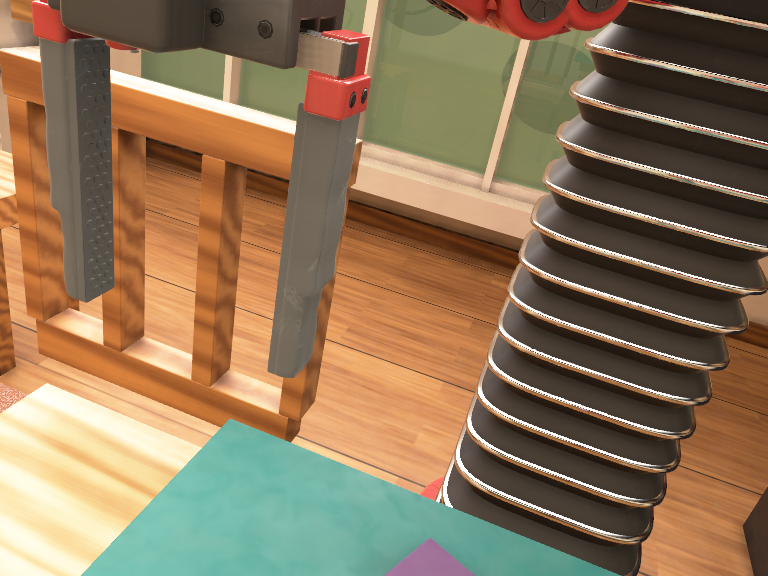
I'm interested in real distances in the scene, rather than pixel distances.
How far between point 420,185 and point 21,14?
1.780 m

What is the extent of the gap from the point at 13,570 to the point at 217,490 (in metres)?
0.393

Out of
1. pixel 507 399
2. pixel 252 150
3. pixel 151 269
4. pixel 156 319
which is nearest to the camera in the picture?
pixel 252 150

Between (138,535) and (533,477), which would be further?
(533,477)

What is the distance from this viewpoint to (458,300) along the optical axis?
2579 mm

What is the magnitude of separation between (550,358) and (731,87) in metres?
0.427

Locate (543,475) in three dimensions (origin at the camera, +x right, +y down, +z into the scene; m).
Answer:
(0.255, 0.299, 1.007)

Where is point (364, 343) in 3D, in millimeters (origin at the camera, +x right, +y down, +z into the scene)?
(-67, 191, 2170)

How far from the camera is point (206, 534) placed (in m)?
0.456

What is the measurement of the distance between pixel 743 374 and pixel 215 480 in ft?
8.230

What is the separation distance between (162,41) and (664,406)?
3.098 feet

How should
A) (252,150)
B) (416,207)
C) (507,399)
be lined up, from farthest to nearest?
(416,207), (507,399), (252,150)

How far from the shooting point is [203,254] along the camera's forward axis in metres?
0.747

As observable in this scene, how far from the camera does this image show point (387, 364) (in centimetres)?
208.4

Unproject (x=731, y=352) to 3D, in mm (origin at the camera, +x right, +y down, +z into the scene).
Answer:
(1442, 268, 2618)

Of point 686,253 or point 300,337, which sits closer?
point 300,337

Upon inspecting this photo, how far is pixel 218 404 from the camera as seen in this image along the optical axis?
0.837 meters

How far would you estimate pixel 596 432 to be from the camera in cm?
97.5

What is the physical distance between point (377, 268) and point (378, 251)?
0.175 metres

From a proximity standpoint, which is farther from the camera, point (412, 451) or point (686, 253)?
point (412, 451)

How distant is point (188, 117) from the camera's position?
0.681 m

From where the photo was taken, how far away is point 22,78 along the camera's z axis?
73.4 centimetres

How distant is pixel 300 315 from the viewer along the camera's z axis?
219 millimetres
